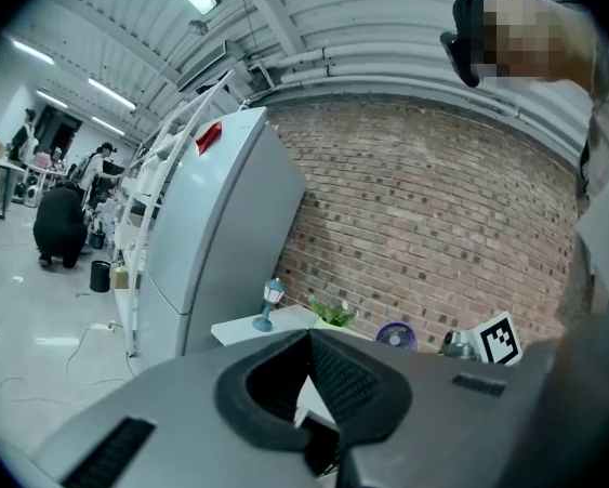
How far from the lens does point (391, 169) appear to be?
88.1cm

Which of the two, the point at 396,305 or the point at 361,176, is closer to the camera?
the point at 396,305

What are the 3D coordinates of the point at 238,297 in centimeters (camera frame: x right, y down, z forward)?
(-32.3, 25.7, 74.4)

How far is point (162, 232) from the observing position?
0.617 metres

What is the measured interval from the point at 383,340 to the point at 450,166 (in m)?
1.045

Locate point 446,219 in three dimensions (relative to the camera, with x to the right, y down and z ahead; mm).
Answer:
(758, -142, 713)

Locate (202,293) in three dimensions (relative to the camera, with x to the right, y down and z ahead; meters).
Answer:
(-0.390, 0.188, 0.554)

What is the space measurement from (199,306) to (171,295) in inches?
4.63

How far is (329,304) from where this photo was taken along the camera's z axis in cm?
86.6

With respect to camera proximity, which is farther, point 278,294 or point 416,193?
point 416,193

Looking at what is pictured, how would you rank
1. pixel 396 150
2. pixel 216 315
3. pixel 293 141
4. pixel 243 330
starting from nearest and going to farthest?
pixel 243 330, pixel 216 315, pixel 396 150, pixel 293 141

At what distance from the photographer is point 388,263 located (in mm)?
792

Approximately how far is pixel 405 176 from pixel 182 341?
1.366m

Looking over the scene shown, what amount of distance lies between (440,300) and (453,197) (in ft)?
1.871

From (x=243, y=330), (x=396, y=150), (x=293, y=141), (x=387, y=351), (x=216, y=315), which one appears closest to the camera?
(x=387, y=351)

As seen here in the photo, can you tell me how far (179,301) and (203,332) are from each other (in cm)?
20.6

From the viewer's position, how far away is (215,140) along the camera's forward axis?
0.587 metres

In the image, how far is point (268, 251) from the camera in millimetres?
862

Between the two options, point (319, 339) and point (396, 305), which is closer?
point (319, 339)

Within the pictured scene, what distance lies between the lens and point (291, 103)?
1.367 metres

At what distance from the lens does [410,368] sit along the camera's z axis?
48mm

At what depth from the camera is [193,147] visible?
668 mm

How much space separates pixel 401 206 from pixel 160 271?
4.033 feet
